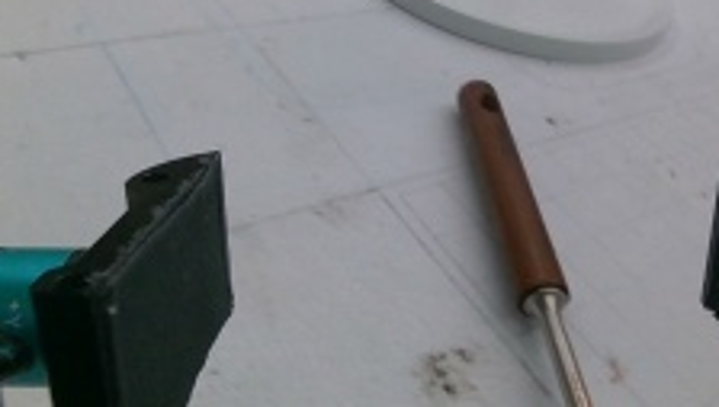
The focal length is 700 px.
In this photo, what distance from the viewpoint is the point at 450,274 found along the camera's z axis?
24.1 centimetres

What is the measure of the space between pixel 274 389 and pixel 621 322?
4.71 inches

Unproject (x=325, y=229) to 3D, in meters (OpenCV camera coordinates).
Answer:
(-0.011, 0.009, 0.247)

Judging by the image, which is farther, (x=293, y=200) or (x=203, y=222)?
(x=293, y=200)

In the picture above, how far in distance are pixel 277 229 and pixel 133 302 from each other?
172 mm

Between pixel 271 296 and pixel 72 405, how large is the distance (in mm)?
152

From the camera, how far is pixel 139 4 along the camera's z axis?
344 mm

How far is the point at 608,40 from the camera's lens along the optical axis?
375mm

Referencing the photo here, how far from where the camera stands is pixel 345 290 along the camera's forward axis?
9.01 inches

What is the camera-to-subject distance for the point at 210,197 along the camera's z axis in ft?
0.31

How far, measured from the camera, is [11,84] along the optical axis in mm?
282

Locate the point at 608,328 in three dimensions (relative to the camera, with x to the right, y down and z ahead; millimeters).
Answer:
(84, 42, 234)

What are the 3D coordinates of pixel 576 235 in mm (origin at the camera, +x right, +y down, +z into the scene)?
(84, 12, 266)

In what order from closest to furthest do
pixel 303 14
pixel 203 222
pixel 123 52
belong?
pixel 203 222, pixel 123 52, pixel 303 14

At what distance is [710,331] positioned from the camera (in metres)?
0.24

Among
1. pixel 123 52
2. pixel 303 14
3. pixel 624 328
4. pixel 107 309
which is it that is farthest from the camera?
pixel 303 14

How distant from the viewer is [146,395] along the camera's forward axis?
7.5 cm

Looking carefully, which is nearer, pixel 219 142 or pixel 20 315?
pixel 20 315

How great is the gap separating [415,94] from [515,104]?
5.0 cm

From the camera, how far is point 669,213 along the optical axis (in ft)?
0.94

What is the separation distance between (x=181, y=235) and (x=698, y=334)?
21.1 cm

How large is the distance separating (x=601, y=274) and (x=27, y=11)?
0.903 ft

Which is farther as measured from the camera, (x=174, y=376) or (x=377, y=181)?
(x=377, y=181)
